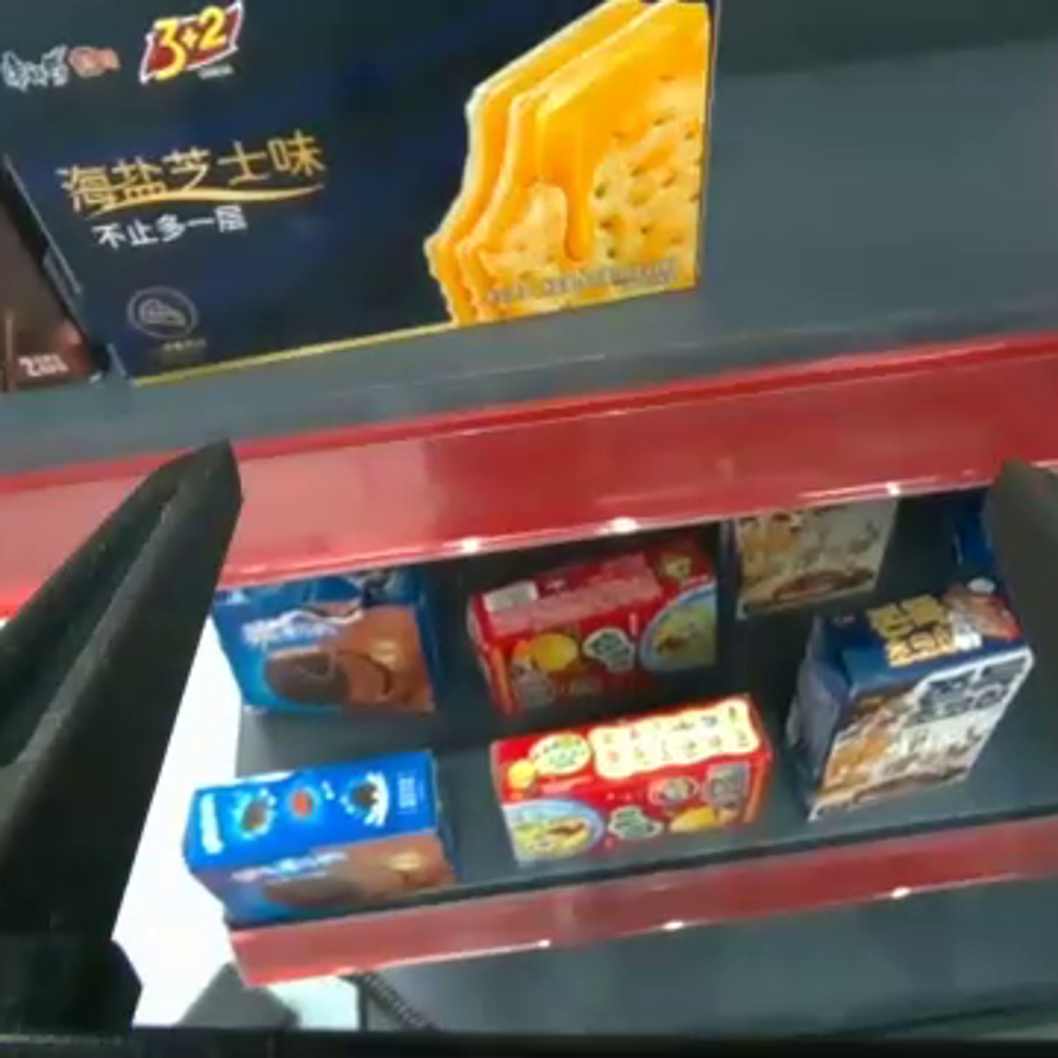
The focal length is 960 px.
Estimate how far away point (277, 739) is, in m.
0.631
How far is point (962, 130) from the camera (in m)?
0.298
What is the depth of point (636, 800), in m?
0.531
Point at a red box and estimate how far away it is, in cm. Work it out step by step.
Position in the image: (630, 780)
Edge pixels: (502, 805), (770, 754)
Apparent span = sqrt((770 - 502)^2 + (805 - 754)^2) = 273 px
True span: about 14.8 cm
Depth = focal length * true span / apparent span = 960 * 14.8 / 273 = 52.0 cm
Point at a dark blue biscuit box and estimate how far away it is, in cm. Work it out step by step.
Position in the image: (315, 839)
Edge pixels: (186, 862), (438, 818)
Apparent span = sqrt((438 - 186)^2 + (862 - 818)^2) = 256 px
True span: about 13.6 cm
Depth = focal length * true span / apparent span = 960 * 13.6 / 256 = 51.0 cm
